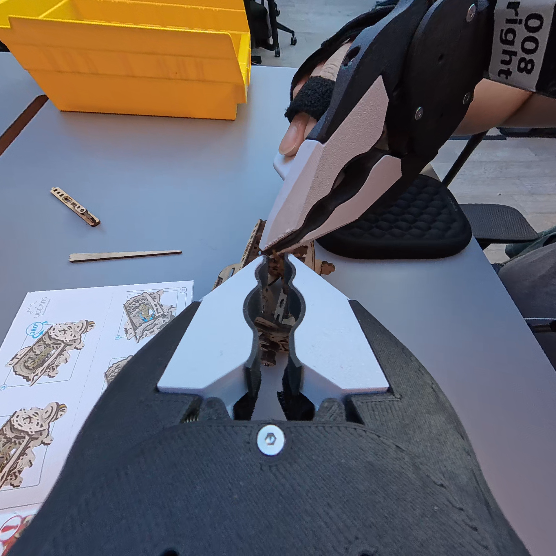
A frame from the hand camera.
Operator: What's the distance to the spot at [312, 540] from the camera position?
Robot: ~0.038 m
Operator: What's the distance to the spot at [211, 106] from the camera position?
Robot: ~0.349 m
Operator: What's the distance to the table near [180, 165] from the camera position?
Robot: ~0.309 m
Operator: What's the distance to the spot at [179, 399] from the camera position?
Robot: ~0.062 m
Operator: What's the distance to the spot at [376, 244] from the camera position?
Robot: ~0.239 m
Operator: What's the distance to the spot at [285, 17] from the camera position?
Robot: ~2.936 m
